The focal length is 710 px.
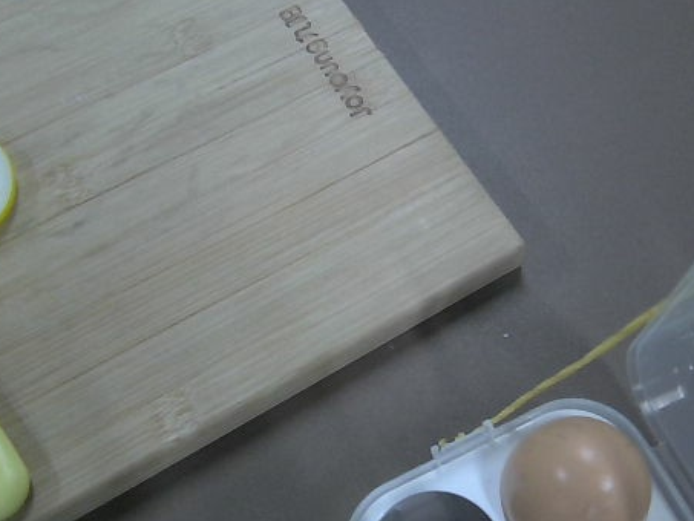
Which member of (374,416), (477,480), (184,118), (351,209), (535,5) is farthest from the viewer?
(535,5)

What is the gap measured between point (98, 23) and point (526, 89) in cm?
19.6

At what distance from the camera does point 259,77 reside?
316 mm

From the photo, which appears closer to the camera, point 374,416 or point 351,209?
point 374,416

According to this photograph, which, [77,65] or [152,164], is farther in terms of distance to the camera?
[77,65]

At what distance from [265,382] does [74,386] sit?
69 mm

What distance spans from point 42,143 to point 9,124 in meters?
0.019

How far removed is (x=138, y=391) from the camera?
25.7 cm

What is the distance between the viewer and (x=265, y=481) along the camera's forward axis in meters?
0.256

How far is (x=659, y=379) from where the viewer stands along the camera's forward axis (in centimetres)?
20.9

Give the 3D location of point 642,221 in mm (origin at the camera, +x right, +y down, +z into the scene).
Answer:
(122, -16, 288)

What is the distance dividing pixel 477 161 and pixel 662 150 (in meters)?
0.080

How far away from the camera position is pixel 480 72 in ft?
1.079

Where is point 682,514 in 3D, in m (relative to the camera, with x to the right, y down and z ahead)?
(0.101, 0.077, 0.205)

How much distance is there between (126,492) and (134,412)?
0.031m

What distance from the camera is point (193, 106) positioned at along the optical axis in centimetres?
31.2

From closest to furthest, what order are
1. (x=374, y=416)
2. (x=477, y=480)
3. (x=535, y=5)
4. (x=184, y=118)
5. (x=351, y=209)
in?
1. (x=477, y=480)
2. (x=374, y=416)
3. (x=351, y=209)
4. (x=184, y=118)
5. (x=535, y=5)

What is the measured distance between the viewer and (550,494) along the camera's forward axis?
0.638 feet

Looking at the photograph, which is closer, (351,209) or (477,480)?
(477,480)

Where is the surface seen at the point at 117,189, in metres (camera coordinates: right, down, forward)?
(-0.092, -0.028, 0.297)

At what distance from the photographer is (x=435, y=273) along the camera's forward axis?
0.877 feet

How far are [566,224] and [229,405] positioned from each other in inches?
6.00

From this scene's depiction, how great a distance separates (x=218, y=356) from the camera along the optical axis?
0.855 ft
